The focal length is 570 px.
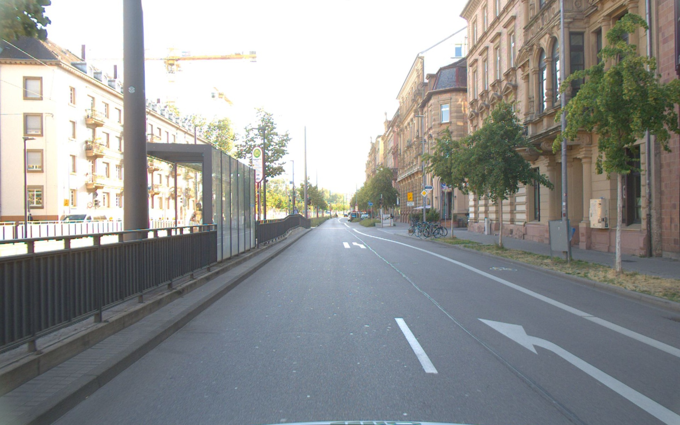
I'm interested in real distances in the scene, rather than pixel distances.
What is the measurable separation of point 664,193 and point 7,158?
53326 millimetres

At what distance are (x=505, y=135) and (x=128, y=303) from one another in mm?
19055

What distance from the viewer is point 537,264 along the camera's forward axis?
58.1 ft

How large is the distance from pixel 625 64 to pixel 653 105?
3.47ft

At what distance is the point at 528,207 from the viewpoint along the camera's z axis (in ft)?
97.9

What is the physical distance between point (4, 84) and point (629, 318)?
57.1 metres

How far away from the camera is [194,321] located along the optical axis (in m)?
8.14

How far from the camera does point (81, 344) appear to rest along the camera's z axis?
563 cm

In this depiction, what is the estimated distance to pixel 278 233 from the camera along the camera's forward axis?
1069 inches

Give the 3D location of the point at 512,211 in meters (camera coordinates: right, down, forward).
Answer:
(9.73, 0.14, 33.27)

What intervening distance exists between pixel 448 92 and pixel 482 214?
2153 cm

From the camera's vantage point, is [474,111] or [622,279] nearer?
[622,279]

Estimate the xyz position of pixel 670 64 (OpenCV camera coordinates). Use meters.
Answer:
(9.79, -4.15, 17.24)

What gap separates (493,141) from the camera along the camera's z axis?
75.5 feet

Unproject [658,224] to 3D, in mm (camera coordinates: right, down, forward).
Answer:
(9767, 459, 17833)

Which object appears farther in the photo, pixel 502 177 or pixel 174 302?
pixel 502 177

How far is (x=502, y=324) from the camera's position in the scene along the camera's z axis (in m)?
8.27

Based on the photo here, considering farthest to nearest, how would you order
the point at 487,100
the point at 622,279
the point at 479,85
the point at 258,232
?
the point at 479,85
the point at 487,100
the point at 258,232
the point at 622,279

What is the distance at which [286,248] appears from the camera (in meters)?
24.1

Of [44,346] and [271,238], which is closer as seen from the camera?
[44,346]

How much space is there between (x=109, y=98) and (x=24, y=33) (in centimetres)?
6460

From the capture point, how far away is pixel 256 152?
899 inches

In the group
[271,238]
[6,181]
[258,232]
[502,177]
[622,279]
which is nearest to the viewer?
[622,279]
